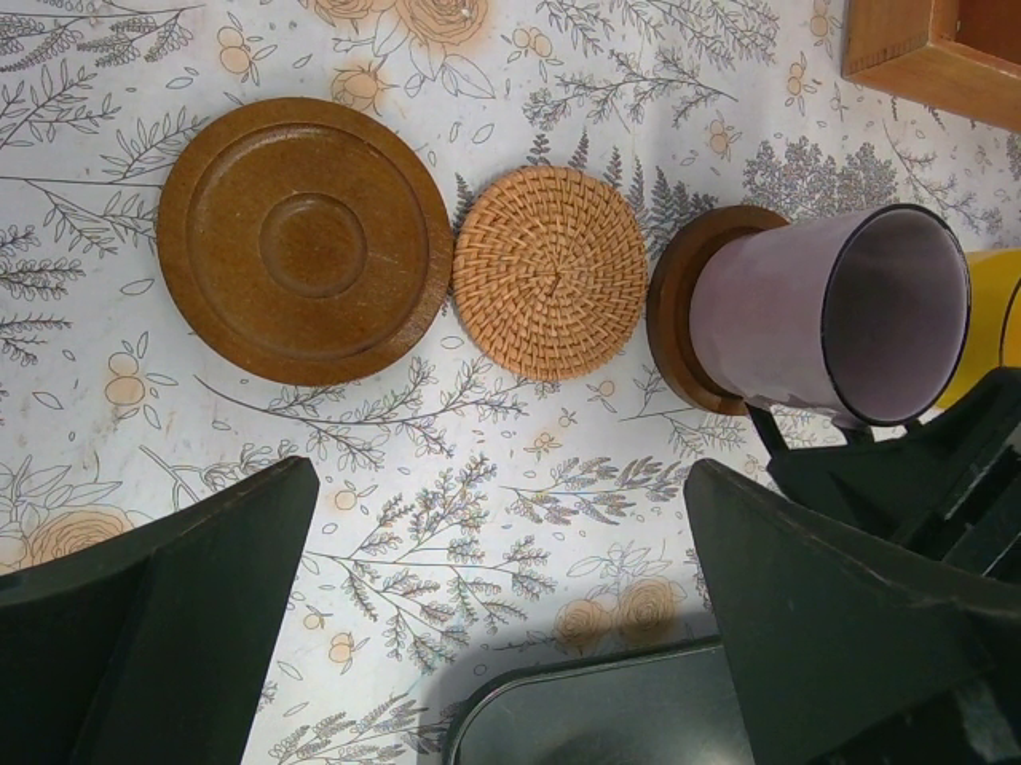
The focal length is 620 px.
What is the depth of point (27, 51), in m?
0.206
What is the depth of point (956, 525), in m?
0.196
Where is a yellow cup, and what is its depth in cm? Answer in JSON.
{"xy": [994, 330], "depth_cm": 28.0}
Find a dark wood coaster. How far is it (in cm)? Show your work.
Position in the image: (307, 239)
Edge pixels: (170, 175), (438, 309)
Size in the image = √((438 − 170)² + (309 − 175)²) = 300 px
Physical size ≈ 10.8 cm
Distance from the camera = focal length × physical size ÷ size in the image = 620 × 10.8 ÷ 300 = 22.3 cm
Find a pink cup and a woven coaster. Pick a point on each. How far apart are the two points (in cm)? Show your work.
Pink cup: pixel (887, 330), depth ≈ 29.1 cm
Woven coaster: pixel (551, 246), depth ≈ 28.1 cm
Offset in the image plane ≈ 16.4 cm
Depth offset = 29.1 − 28.1 = 1.0 cm
Distance = √(offset in the image plane² + depth offset²) = √(16.4² + 1.0²) = 16.4 cm
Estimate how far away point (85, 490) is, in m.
0.227
